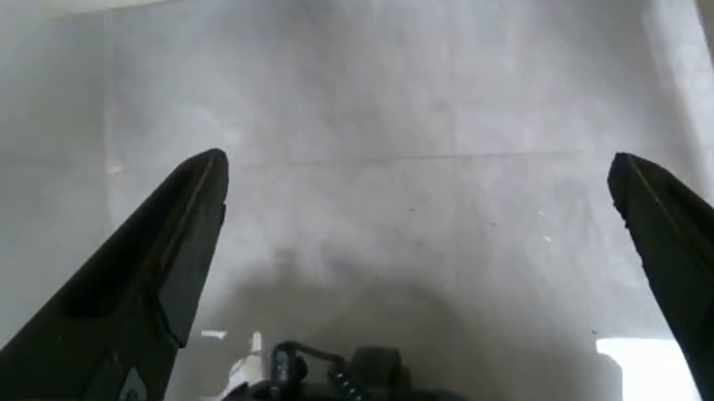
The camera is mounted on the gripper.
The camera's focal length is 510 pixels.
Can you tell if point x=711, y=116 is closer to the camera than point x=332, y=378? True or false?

False.

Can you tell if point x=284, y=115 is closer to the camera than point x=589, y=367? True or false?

False.

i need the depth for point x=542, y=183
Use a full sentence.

The distance from the camera to point x=542, y=183 is 65.8 cm.

